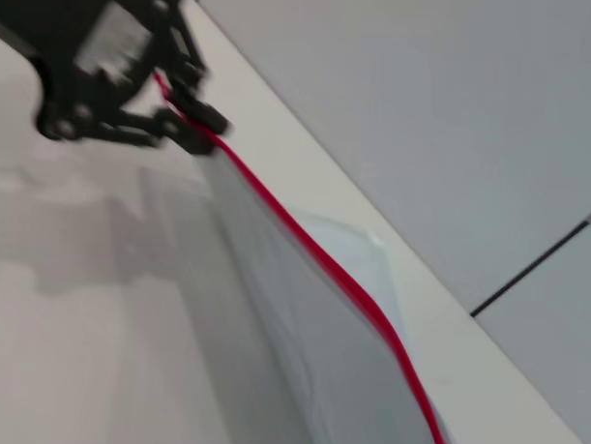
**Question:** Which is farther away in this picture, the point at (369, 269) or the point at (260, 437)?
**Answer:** the point at (369, 269)

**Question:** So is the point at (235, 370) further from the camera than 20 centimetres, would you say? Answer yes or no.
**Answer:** yes

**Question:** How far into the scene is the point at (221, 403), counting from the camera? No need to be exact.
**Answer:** 30 centimetres

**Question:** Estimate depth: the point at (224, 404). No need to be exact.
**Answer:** 30 centimetres

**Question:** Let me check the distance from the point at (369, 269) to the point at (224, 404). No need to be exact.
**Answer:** 18 centimetres

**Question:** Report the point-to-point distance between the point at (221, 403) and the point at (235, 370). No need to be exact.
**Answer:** 2 centimetres

